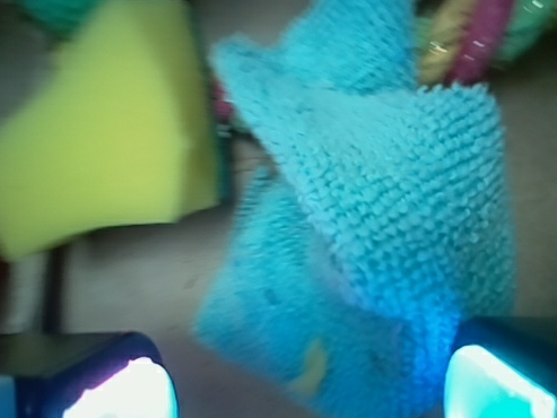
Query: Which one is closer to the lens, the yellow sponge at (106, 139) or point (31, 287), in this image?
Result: The yellow sponge at (106, 139)
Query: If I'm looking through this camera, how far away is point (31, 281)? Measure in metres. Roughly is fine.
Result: 0.10 m
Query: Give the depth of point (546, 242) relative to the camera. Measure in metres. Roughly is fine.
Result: 0.10 m
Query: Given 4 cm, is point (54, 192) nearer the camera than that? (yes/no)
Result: No
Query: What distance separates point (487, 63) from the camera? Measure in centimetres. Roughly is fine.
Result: 8 cm
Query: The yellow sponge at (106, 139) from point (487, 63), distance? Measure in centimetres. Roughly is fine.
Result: 8 cm
